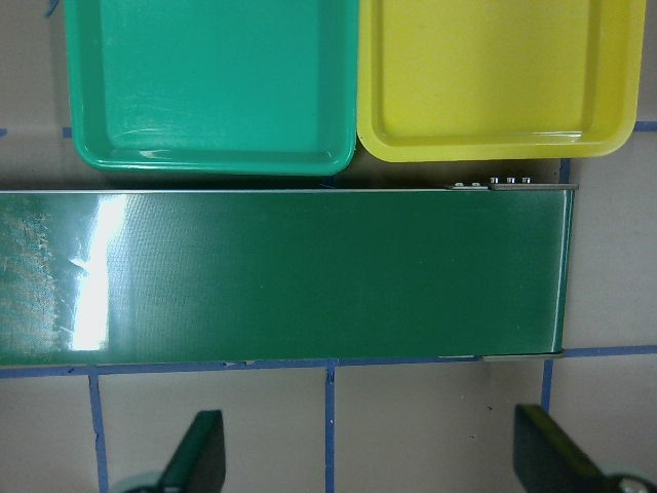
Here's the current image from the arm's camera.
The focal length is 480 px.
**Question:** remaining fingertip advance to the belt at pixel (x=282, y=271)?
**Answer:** 9.9in

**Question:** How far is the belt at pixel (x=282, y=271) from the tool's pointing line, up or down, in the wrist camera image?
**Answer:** up by 0.3in

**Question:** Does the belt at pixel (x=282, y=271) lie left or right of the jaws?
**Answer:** left

